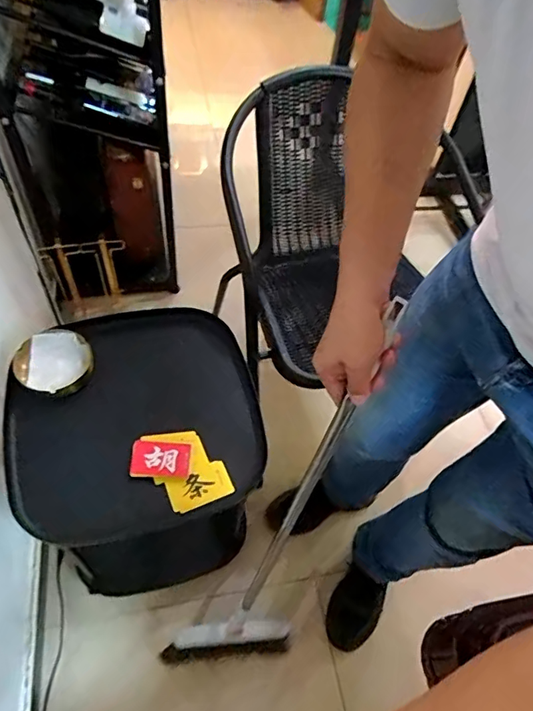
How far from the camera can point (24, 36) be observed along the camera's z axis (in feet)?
4.013

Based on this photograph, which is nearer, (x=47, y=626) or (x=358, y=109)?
(x=358, y=109)

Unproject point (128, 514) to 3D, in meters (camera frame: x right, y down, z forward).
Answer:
(-0.201, 0.231, 0.710)

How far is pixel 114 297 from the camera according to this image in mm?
1512

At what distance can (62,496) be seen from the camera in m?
0.700

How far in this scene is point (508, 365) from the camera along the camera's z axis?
0.579 meters

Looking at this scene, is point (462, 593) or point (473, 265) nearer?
point (473, 265)

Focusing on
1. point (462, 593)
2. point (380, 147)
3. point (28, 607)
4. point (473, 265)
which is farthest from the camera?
point (462, 593)

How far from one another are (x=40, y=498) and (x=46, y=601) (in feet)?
1.627

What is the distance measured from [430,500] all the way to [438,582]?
45.5 cm

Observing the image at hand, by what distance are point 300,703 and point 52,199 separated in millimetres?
1344

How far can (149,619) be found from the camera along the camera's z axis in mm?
1073

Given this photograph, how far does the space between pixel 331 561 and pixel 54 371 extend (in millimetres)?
773

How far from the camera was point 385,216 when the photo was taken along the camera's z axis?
1.549 ft

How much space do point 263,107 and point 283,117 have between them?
5.5 centimetres

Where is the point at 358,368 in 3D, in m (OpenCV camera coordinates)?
(0.094, 0.013, 0.499)

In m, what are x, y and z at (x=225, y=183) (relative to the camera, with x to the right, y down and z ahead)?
(-0.078, -0.329, 0.934)

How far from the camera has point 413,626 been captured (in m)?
1.079

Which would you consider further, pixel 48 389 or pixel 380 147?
pixel 48 389

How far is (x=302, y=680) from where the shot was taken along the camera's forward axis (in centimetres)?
106.0

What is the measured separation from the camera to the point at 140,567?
105.2 centimetres

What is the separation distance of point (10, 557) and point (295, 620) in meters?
0.632

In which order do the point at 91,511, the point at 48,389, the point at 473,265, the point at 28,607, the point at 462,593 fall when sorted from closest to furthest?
the point at 473,265 → the point at 91,511 → the point at 48,389 → the point at 28,607 → the point at 462,593
